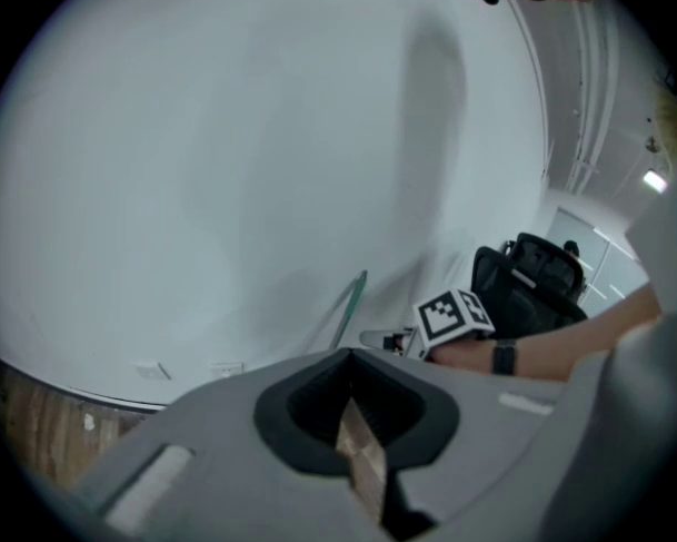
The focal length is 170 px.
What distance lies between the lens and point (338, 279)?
15.26 inches

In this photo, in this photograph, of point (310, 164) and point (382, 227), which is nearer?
point (310, 164)

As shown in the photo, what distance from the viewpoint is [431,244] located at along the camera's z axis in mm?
494

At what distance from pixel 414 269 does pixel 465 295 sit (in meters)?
0.340

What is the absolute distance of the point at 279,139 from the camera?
18.8 cm

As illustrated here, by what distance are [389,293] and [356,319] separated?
138 mm

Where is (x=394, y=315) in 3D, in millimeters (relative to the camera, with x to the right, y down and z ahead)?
(222, 179, 639)

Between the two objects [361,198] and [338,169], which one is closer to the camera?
[338,169]

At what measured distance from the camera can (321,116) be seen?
0.190 metres

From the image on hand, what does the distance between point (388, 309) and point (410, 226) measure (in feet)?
1.040

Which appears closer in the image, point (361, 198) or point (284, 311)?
point (361, 198)

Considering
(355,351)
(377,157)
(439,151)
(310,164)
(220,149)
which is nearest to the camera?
(355,351)

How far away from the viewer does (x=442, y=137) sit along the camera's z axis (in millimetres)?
287

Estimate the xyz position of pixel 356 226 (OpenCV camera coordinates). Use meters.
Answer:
(0.036, -0.090, 0.329)

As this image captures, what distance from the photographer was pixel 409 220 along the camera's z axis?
389mm

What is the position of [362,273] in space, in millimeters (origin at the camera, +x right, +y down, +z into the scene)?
(61, 6, 413)

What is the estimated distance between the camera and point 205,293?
0.256 metres

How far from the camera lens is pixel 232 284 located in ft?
0.900

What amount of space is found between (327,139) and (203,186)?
18.9cm

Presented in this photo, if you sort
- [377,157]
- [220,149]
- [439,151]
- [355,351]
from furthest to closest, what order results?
[439,151], [377,157], [220,149], [355,351]

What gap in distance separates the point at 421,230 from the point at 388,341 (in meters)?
0.327

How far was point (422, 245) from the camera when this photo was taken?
0.473 m

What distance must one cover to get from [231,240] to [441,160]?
0.484 meters
